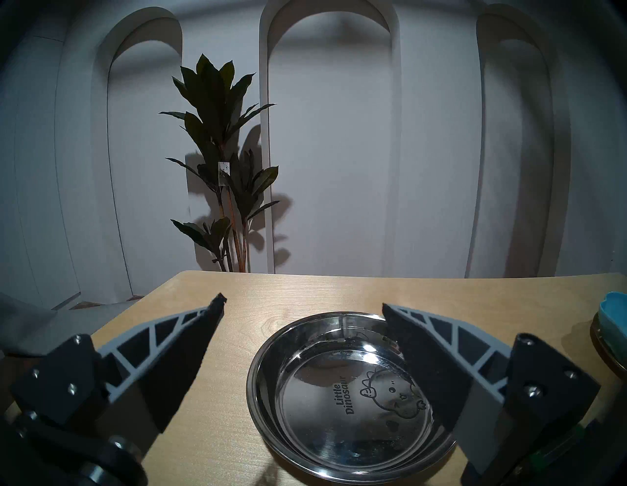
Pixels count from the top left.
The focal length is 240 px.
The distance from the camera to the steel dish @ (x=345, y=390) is twenty-three centimetres.
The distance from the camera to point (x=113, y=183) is one hundred sixty-seven centimetres.
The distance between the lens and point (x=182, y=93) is one hundred six centimetres.
